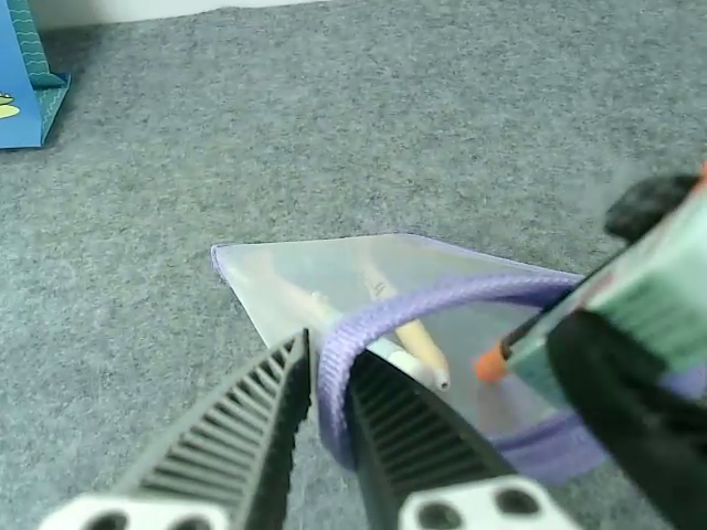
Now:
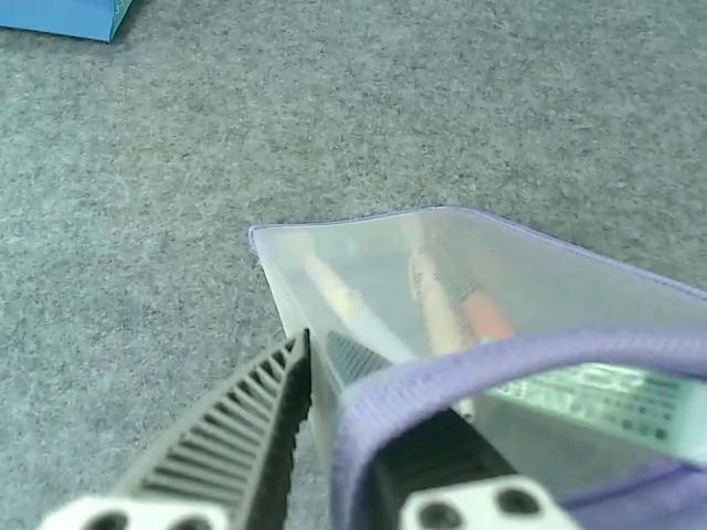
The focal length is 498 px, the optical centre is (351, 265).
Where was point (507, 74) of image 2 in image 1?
[396, 108]
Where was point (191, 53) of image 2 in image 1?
[117, 143]
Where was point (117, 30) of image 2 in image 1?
[47, 136]
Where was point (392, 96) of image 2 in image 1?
[300, 145]
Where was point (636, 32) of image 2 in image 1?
[497, 55]
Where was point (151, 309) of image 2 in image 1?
[108, 372]
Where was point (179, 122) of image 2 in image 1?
[113, 202]
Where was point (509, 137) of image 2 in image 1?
[407, 158]
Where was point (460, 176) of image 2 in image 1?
[370, 198]
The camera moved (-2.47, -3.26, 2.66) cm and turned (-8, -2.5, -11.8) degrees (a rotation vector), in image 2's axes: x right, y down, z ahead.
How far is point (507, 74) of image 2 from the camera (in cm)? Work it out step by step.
In image 1: (396, 108)
Lens distortion: small
Without the rotation = (396, 108) rotated by (8, 2.5, 11.8) degrees = (462, 43)
Disparity in x = 462 - 507 = -45 px
Pixels from centre = 462 - 351 = 111 px
Depth = (focal length * move right - pixels from centre * move ahead) / disparity = (498 * (-2.47) - 111 * 2.66) / (-45) = (-1230.06 - 295.26) / (-45) = -1525.32 / (-45) = 33.9 cm
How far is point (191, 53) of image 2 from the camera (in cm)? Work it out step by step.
In image 1: (117, 143)
Lens distortion: small
Without the rotation = (117, 143) rotated by (8, 2.5, 11.8) degrees = (169, 24)
Disparity in y = 24 - 53 = -29 px
Pixels from centre = 24 - 265 = -241 px
Depth = (focal length * move down - pixels from centre * move ahead) / disparity = (498 * (-3.26) - (-241) * 2.66) / (-29) = (-1623.48 - (-641.06)) / (-29) = -982.42 / (-29) = 33.9 cm
